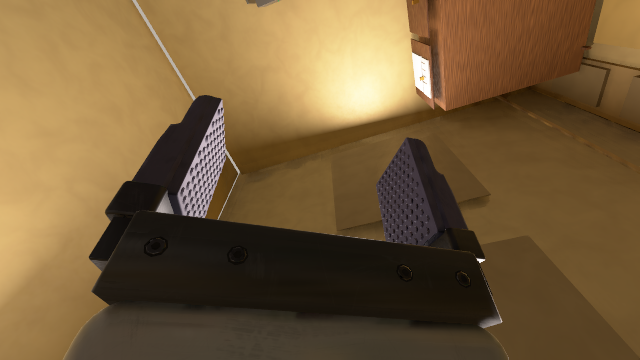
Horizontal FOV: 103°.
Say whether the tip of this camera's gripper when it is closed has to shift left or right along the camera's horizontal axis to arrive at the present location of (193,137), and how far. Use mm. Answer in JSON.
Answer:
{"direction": "left", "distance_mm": 40}

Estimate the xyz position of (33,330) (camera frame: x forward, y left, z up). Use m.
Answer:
(2.014, 2.256, -1.185)

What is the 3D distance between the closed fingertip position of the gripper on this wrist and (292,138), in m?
5.346

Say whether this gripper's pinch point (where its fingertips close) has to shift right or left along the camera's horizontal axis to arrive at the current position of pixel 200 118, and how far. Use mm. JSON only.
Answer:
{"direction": "left", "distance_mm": 41}

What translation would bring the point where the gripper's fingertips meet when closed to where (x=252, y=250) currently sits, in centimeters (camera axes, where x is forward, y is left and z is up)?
(-6.8, 1.2, -3.3)

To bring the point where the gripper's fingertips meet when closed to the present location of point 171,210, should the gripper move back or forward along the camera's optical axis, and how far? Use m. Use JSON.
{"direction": "back", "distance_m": 0.050}

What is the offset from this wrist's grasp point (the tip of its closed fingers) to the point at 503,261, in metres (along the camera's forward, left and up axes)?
(2.290, -1.741, -0.787)

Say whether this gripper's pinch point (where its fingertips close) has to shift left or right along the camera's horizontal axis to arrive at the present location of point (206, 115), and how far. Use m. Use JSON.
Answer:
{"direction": "left", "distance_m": 0.040}

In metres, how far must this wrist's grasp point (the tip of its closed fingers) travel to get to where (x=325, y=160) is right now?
5.081

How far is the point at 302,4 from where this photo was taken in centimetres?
405.2

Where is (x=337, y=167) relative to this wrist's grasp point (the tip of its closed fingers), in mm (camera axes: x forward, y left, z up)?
(4524, -323, 211)

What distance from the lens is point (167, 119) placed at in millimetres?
4147

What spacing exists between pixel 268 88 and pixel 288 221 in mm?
2525

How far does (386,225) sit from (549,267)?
9.865 ft

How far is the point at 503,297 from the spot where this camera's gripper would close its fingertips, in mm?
2781

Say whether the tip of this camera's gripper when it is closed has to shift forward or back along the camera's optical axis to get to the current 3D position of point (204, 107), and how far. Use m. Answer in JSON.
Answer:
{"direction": "back", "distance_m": 0.029}

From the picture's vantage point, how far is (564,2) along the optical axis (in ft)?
10.570

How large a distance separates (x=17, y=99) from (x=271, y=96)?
3.252m

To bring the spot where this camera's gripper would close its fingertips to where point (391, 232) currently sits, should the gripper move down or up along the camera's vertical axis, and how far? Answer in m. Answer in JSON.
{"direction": "down", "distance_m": 0.041}

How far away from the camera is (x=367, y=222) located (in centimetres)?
335.9
